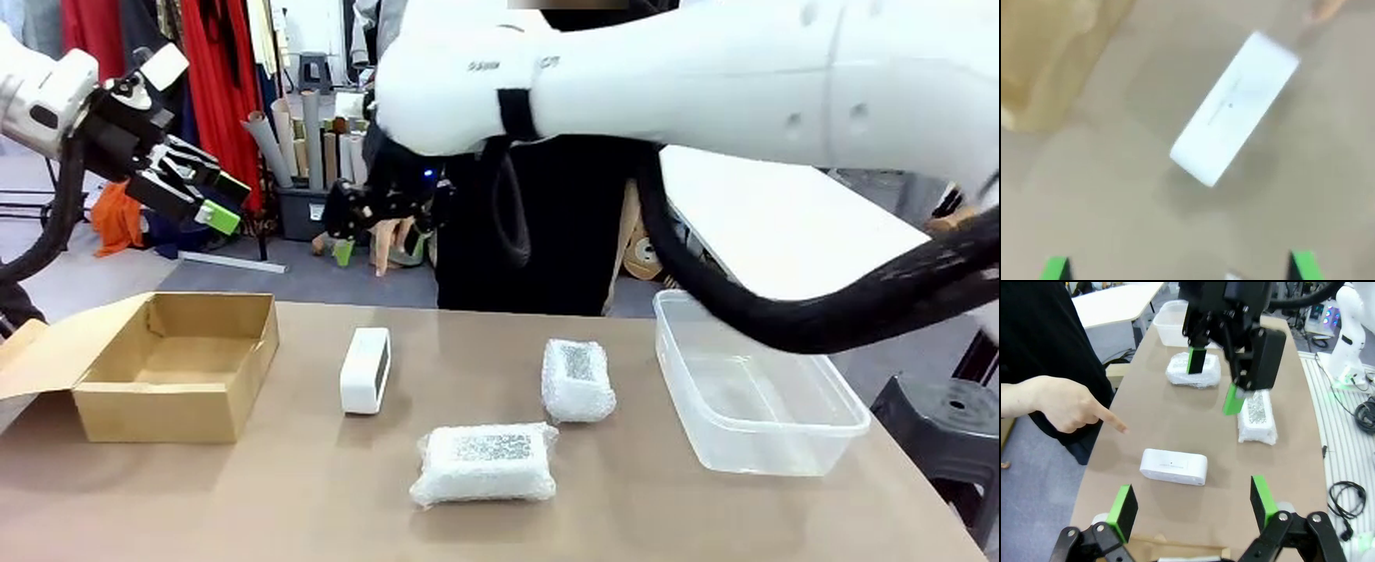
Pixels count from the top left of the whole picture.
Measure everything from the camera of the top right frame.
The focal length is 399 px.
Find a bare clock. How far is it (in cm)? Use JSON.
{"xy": [1235, 108], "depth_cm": 32.3}
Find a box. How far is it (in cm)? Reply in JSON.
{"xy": [1022, 1], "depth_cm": 42.3}
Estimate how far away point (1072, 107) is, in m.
0.421
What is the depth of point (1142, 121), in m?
0.410
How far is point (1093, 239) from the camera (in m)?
0.424
